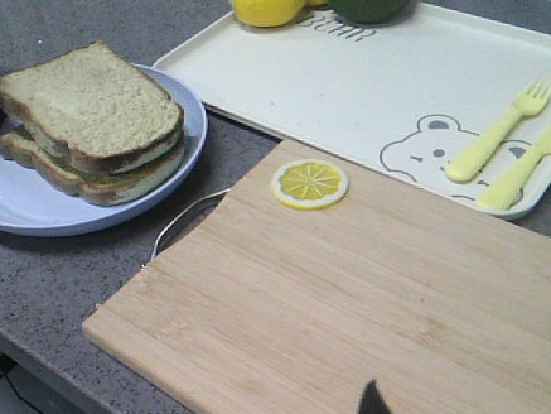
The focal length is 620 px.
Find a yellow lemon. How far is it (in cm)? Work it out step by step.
Location: (309, 183)
Opposite edges: (271, 184), (348, 184)
Span in the image = 348 − 271 = 77 px
Physical span ≈ 5.8 cm
Distance = focal length × physical span / span in the image = 620 × 5.8 / 77 = 46.7 cm
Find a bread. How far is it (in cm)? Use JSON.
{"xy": [91, 107], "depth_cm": 49.4}
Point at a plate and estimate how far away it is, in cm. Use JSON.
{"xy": [6, 196], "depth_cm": 51.4}
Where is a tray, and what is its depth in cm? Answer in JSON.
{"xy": [394, 97], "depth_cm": 56.6}
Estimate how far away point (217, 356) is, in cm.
37.9
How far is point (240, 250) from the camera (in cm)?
43.7
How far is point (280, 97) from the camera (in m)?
0.580
